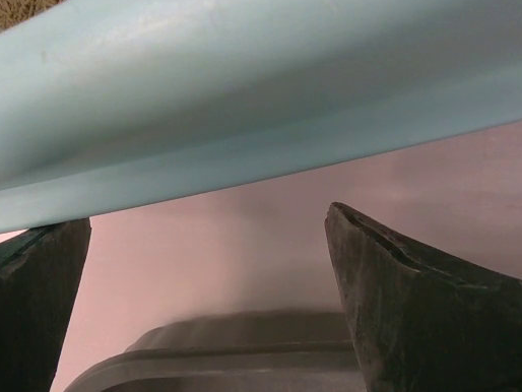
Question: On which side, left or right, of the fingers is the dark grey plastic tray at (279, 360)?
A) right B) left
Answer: A) right

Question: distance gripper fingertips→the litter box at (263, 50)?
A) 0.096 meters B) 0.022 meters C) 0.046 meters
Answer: A) 0.096 meters

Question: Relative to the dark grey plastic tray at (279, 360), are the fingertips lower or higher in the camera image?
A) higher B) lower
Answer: A) higher

